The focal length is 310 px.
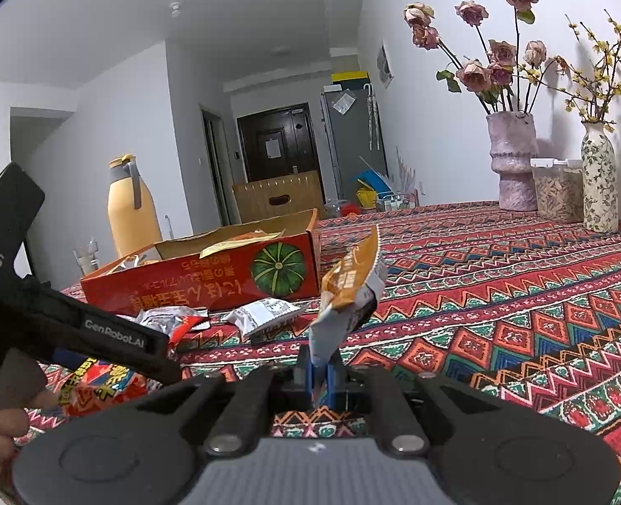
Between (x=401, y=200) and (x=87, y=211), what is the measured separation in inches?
131.27

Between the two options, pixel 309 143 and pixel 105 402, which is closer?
pixel 105 402

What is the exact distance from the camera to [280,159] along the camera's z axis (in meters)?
4.95

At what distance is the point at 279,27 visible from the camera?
292.5cm

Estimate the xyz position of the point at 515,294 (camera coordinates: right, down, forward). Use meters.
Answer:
(0.191, 0.036, 0.243)

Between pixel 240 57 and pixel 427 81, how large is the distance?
3.22m

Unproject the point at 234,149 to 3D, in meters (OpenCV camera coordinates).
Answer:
(-1.208, -1.652, 4.667)

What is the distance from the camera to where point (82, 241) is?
3024 millimetres

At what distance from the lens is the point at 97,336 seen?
13.1cm

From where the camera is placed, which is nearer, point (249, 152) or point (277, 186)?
point (277, 186)

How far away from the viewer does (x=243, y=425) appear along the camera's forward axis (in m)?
0.06

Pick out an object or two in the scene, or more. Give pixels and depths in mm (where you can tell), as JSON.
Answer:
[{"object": "small orange-and-white snack packet", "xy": [351, 286], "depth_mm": 95}, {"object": "clear jar", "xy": [557, 190]}]

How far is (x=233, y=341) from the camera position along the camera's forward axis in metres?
0.27

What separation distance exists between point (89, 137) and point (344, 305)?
3.91 m

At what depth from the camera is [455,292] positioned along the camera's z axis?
0.905 ft

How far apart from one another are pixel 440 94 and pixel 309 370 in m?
1.58

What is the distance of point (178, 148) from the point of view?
9.246 feet
